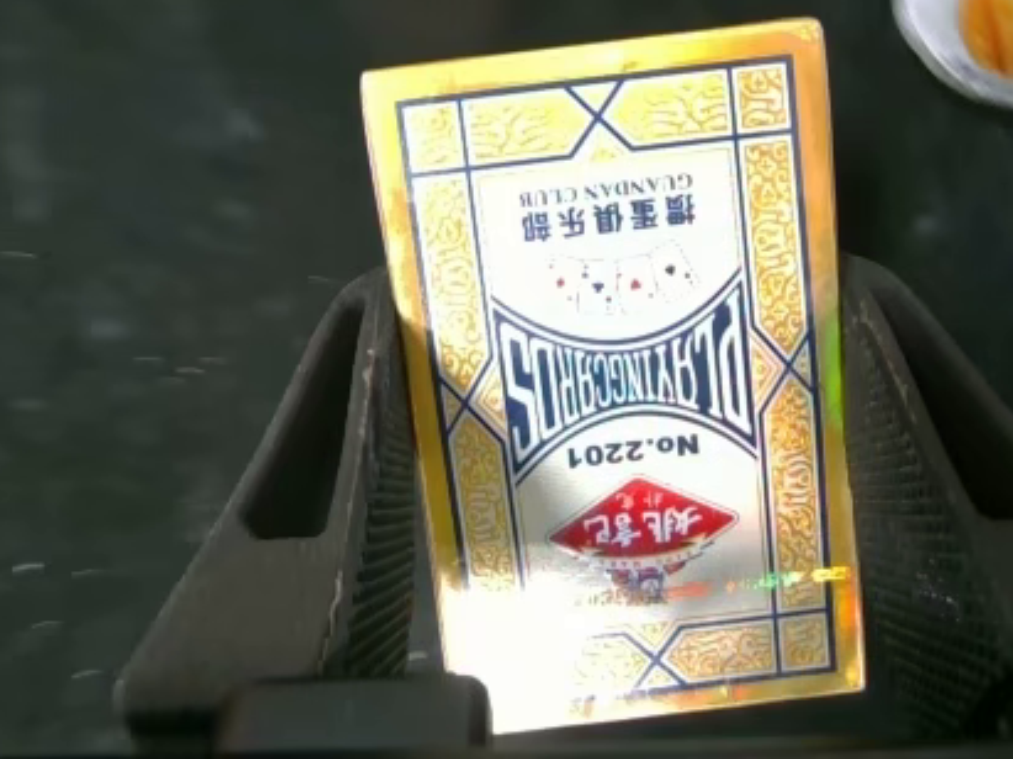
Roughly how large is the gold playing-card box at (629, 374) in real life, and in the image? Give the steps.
Actual span ≈ 9.8 cm
Edges: (589, 44), (670, 710)
Span in the image = √((670 − 589)² + (710 − 44)²) = 671 px
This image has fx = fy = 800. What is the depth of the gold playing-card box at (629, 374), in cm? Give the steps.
Distance from the camera = focal length × actual span ÷ span in the image = 800 × 9.8 ÷ 671 = 11.7 cm
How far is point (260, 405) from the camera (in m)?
0.165
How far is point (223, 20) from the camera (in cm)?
16.0
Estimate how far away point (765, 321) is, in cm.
11.2
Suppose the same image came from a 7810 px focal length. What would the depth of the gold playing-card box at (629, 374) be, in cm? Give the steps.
Distance from the camera = focal length × actual span ÷ span in the image = 7810 × 9.8 ÷ 671 = 114.1 cm
